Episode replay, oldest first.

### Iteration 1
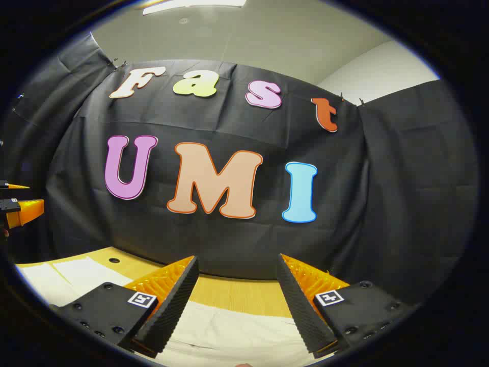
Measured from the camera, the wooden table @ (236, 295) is forty-seven centimetres away.
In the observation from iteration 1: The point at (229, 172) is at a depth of sixty-three centimetres.
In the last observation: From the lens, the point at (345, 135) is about eighty-eight centimetres away.

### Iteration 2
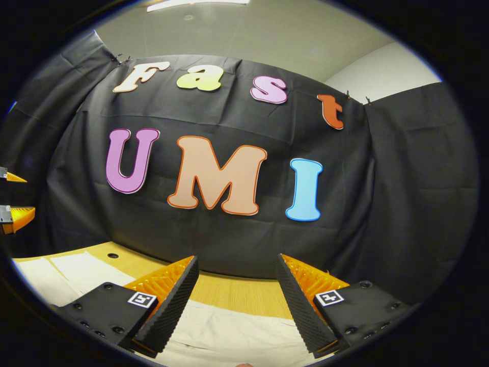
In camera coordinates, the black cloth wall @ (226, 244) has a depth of fifty-nine centimetres.
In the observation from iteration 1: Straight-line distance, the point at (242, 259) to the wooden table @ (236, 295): eighteen centimetres.
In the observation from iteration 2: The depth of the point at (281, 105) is seventy-three centimetres.
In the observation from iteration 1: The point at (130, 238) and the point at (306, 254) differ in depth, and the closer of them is the point at (130, 238).
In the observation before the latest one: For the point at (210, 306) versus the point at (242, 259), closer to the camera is the point at (210, 306).
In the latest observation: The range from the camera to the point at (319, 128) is seventy-six centimetres.
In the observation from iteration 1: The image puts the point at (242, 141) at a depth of sixty-seven centimetres.
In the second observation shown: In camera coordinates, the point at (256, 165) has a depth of sixty-three centimetres.
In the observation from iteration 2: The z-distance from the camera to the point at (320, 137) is seventy-five centimetres.
